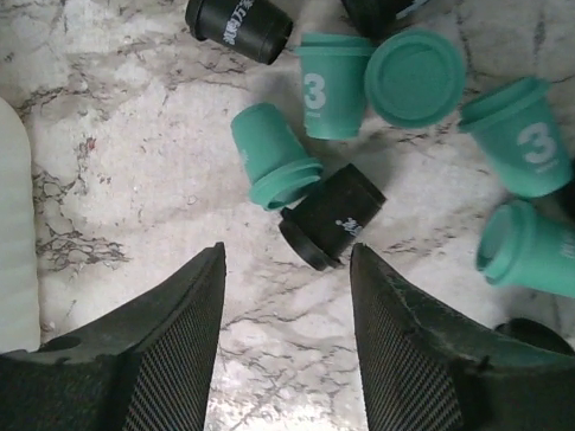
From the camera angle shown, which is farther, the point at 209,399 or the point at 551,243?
the point at 209,399

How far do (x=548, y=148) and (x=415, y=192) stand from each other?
0.060 metres

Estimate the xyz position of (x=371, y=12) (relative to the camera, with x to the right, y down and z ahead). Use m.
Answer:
(0.033, -0.080, 0.180)

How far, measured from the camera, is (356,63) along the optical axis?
7.37 inches

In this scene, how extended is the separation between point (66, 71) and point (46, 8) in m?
0.039

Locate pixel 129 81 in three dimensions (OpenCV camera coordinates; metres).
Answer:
(-0.087, -0.074, 0.255)

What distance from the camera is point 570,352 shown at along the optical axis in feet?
0.616

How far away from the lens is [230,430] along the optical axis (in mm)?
263

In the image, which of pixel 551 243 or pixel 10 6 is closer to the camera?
pixel 551 243

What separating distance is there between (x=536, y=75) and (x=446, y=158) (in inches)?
1.96

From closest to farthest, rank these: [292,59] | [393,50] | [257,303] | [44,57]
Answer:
[393,50], [292,59], [257,303], [44,57]

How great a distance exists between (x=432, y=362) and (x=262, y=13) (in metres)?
0.176

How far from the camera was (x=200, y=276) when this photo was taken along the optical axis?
0.372ft

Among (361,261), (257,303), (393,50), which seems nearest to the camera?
(361,261)

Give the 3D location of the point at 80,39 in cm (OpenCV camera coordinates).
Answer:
(-11.8, -10.0, 26.2)

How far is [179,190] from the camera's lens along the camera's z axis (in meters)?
0.253

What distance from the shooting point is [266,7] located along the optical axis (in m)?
0.202

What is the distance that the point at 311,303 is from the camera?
0.238 meters

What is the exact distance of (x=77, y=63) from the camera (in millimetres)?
264

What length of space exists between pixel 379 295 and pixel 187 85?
0.181 meters

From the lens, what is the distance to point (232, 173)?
0.242 metres

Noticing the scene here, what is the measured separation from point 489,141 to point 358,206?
5.7 centimetres

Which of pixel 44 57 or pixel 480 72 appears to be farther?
pixel 44 57
